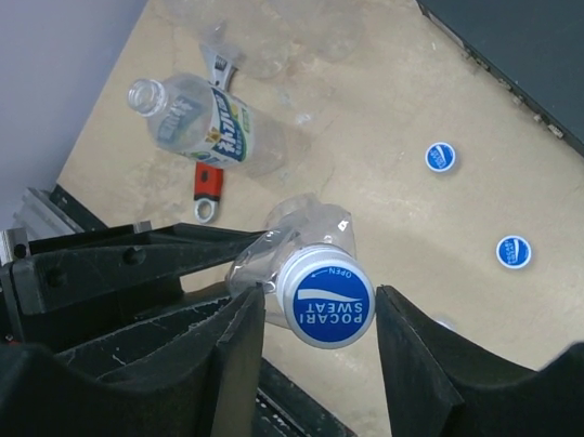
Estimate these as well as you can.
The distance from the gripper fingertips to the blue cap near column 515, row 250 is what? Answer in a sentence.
It's 31.4 cm.

